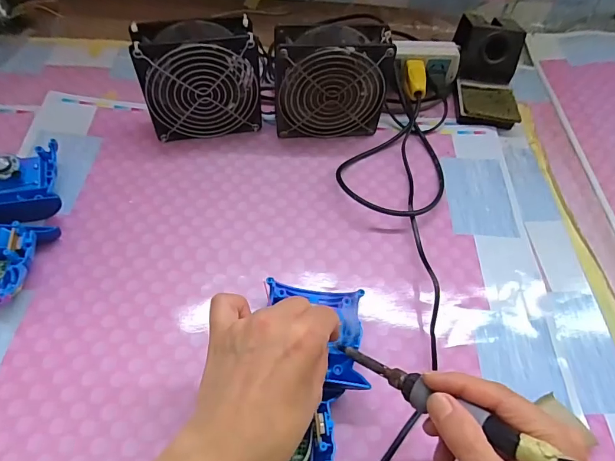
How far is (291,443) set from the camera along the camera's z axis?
225 mm

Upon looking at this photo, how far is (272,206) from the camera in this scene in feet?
1.417

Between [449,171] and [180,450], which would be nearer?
[180,450]

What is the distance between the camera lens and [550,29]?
2.080 feet

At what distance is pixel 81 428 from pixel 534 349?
1.224ft

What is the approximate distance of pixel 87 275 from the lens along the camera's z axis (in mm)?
375

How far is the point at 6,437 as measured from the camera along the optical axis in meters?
0.297

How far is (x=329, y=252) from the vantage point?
0.402 meters

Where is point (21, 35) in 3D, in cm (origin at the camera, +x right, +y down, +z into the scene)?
(-39.3, -26.8, 56.5)

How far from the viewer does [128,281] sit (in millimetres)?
375

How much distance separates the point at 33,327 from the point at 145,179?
17.6 cm

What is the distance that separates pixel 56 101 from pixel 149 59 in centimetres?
17.9

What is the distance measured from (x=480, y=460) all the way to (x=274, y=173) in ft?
1.080

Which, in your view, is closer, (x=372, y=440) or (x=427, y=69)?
(x=372, y=440)

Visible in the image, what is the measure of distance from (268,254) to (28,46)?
46.0 centimetres

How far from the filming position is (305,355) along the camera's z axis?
0.231m

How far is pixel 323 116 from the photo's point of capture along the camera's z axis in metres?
0.462

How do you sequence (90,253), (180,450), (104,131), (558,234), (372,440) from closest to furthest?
1. (180,450)
2. (372,440)
3. (90,253)
4. (558,234)
5. (104,131)

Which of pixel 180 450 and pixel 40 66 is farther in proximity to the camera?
pixel 40 66

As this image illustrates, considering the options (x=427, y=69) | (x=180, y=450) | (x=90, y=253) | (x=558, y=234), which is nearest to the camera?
(x=180, y=450)

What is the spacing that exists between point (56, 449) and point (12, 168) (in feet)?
0.835

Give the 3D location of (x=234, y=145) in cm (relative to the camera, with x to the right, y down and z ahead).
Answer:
(-8.6, -9.9, 47.9)

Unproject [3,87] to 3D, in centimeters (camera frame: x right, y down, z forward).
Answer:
(-37.7, -17.8, 51.0)
